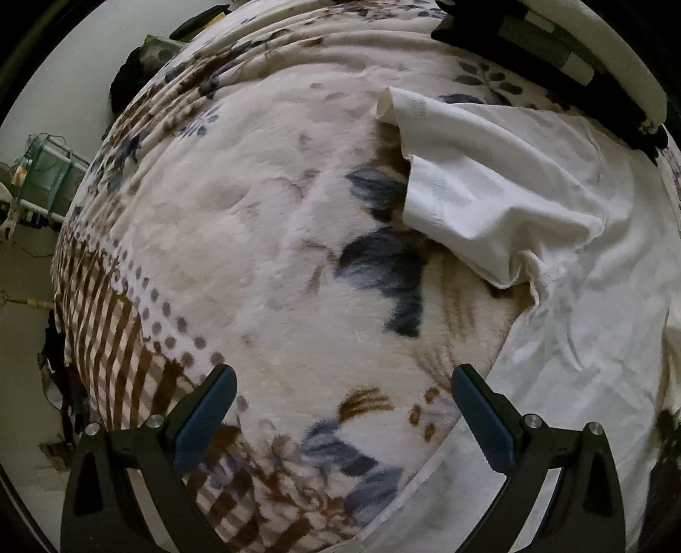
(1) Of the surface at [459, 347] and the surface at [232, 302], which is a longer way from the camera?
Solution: the surface at [232, 302]
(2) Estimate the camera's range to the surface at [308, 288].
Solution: about 17.0 centimeters
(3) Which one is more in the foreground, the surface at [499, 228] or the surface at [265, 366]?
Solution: the surface at [499, 228]
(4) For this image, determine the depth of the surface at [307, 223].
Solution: about 18.0 centimeters
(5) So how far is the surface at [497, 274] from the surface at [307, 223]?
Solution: about 13.2 centimeters
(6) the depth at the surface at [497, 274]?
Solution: about 13.8 centimeters
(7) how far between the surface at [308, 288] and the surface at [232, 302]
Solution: about 6.0 centimeters
